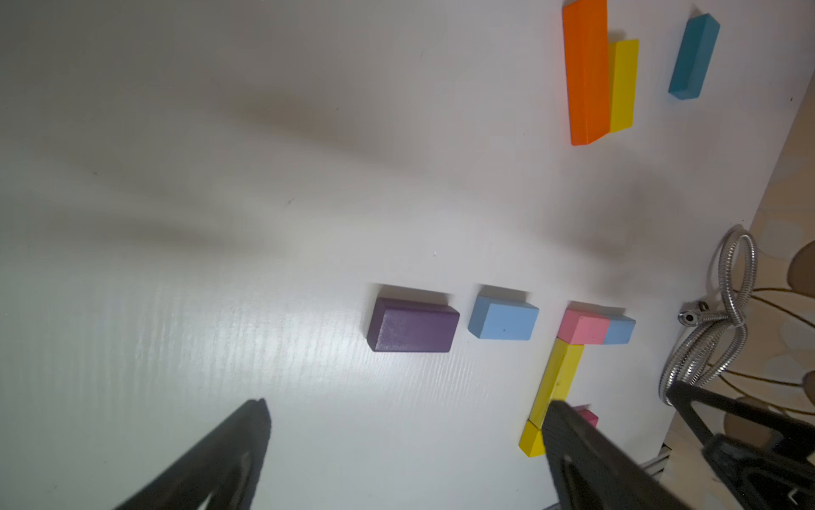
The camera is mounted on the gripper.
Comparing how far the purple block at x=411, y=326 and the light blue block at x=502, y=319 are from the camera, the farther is the light blue block.
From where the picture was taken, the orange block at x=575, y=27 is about 20 cm away.
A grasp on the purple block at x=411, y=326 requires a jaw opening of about 3 cm.
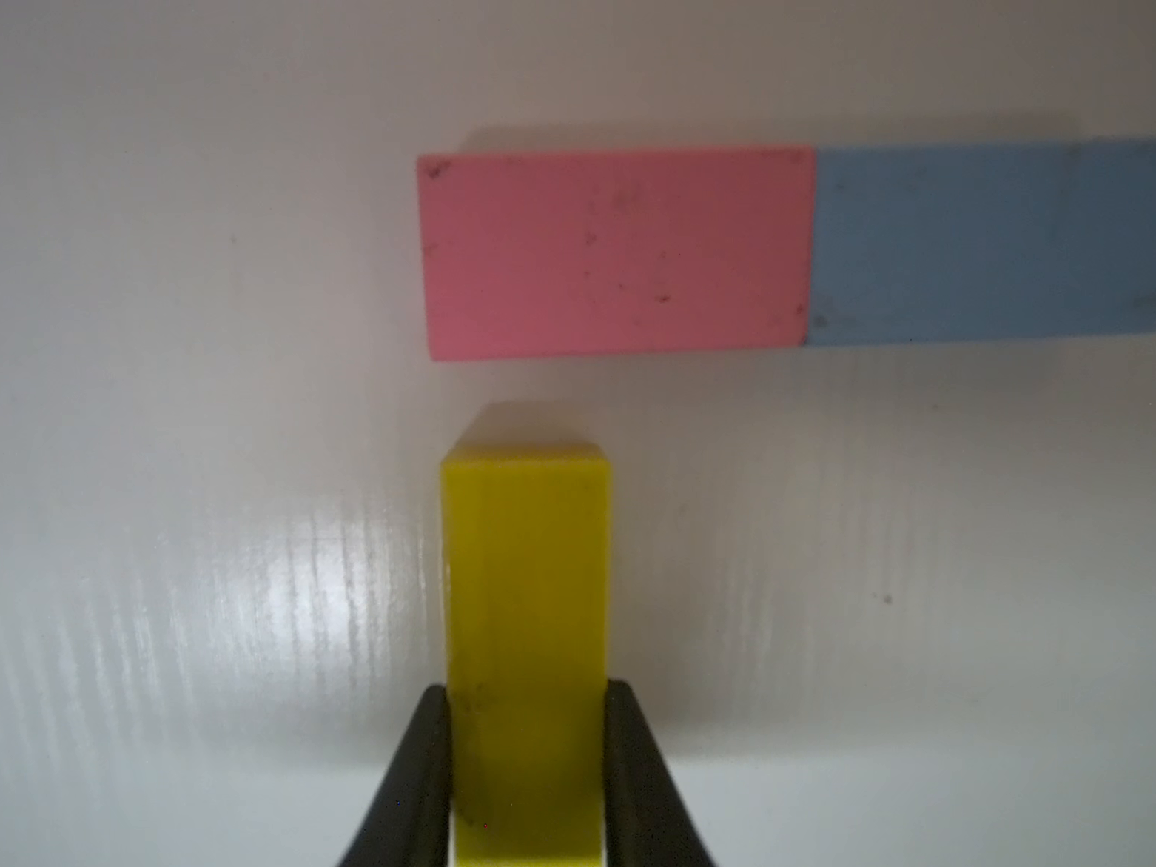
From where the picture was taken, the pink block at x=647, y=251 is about 8 cm away.
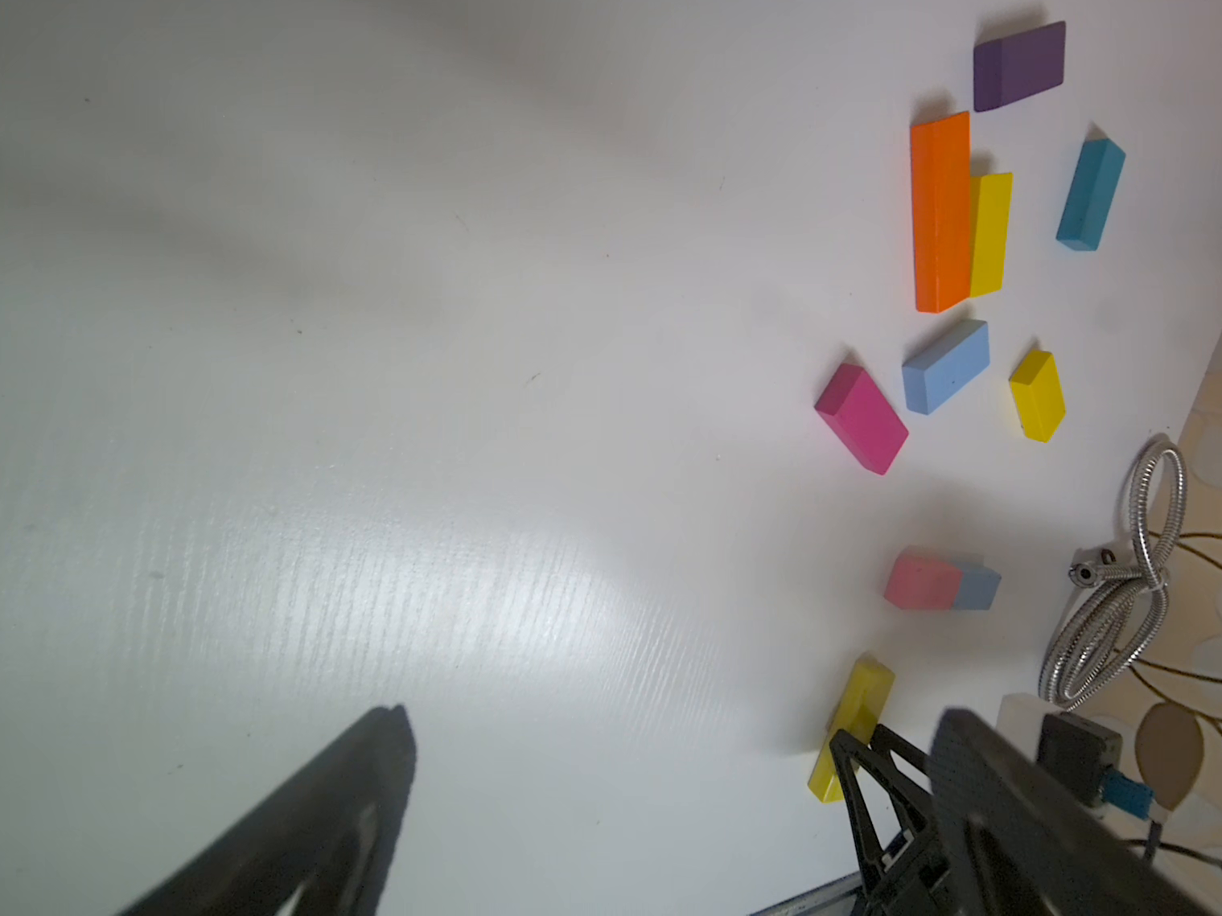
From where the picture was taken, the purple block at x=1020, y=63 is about 28 cm away.
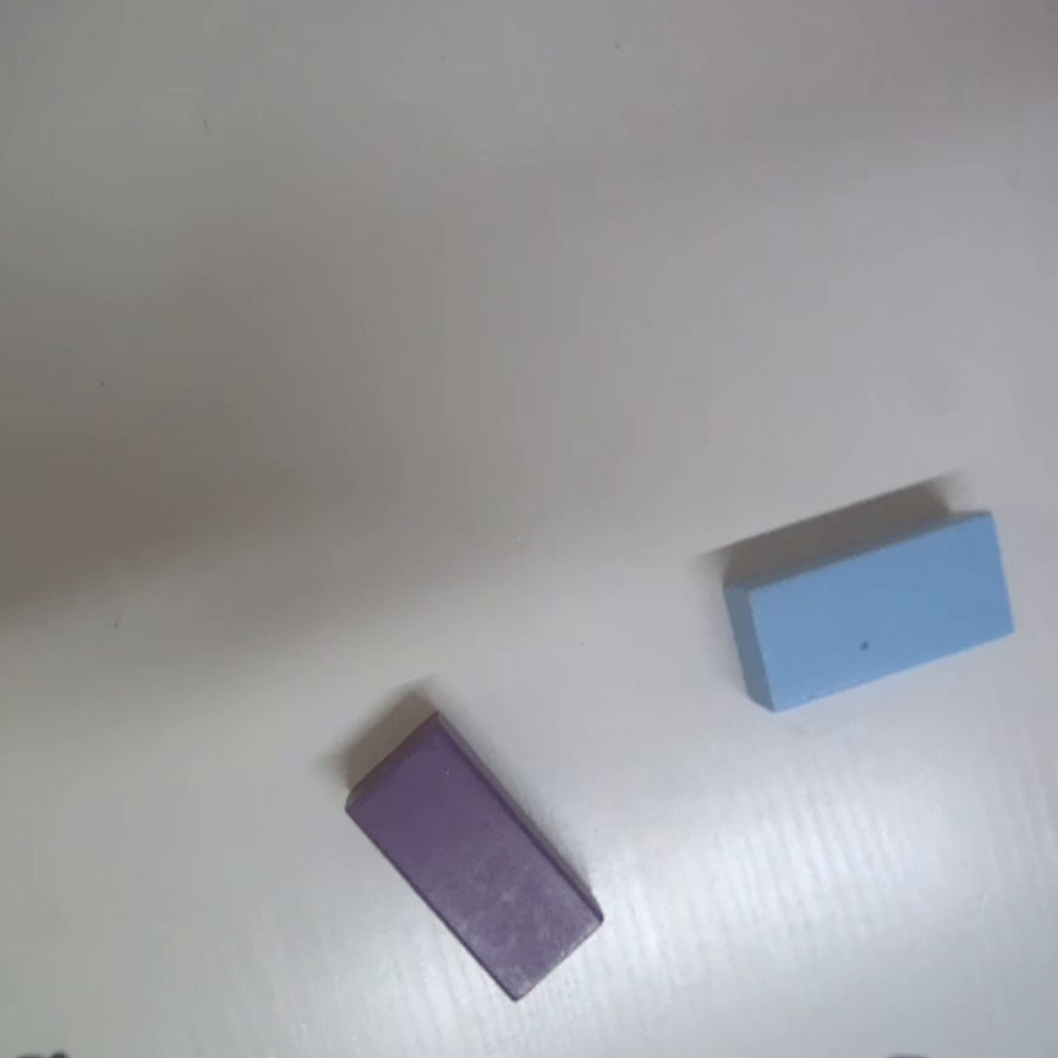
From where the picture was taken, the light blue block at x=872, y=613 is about 19 cm away.
